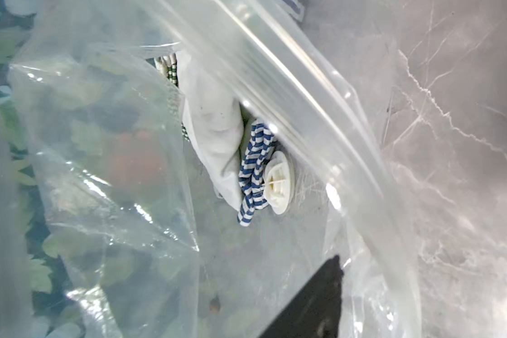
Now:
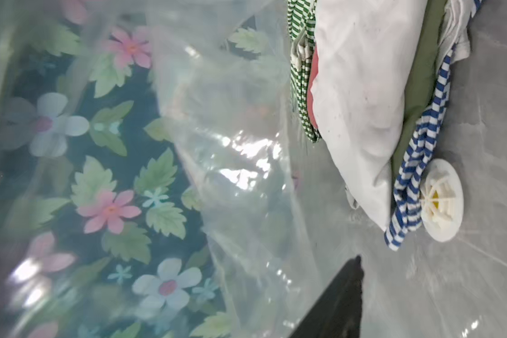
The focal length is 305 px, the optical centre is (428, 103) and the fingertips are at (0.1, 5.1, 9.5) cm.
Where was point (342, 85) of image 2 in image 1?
[188, 96]
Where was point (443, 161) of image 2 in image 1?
[280, 153]
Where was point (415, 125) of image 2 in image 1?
[251, 126]
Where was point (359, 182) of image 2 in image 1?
[212, 175]
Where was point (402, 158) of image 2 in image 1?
[244, 153]
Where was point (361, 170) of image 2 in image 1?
[210, 165]
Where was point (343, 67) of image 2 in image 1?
[189, 80]
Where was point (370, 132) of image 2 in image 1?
[211, 134]
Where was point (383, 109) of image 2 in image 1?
[217, 116]
